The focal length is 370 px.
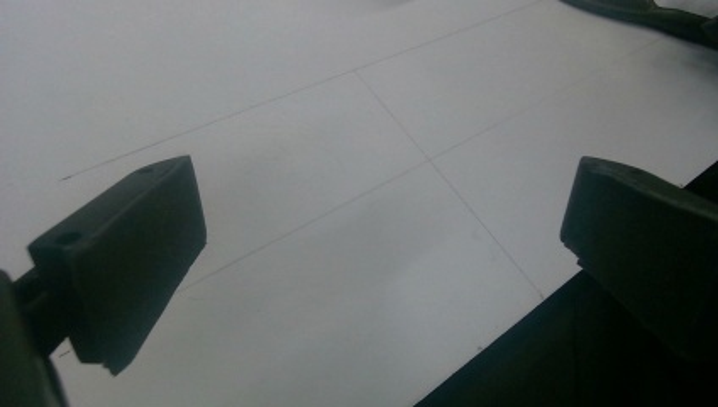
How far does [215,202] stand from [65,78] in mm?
138

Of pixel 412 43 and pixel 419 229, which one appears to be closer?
pixel 419 229

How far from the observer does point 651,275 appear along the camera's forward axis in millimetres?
68

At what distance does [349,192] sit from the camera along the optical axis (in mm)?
222

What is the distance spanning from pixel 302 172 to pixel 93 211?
0.163 meters

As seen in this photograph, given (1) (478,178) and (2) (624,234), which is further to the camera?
(1) (478,178)

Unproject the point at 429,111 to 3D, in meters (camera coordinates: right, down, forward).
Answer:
(0.052, -0.066, 0.263)

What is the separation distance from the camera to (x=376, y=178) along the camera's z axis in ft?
0.754

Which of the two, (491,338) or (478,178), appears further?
(478,178)

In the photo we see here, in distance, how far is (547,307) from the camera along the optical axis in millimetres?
204

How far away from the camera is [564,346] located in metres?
0.194

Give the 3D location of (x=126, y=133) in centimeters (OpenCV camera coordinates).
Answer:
(-14.1, -4.2, 22.2)

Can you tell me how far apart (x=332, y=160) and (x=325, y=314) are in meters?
0.095

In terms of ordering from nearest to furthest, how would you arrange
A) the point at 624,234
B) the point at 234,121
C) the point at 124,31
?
the point at 624,234 < the point at 234,121 < the point at 124,31

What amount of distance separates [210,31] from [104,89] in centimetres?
8.7

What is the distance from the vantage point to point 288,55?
0.273 metres

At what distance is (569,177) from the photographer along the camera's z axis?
250 mm

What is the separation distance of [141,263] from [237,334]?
0.120m

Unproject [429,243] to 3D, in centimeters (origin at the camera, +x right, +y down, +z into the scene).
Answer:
(4.2, 2.3, 21.3)

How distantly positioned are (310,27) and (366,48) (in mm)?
48

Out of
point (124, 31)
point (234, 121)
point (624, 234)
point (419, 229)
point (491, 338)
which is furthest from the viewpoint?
point (124, 31)

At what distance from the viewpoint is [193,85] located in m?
0.247

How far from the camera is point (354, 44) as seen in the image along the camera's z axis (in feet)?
0.945
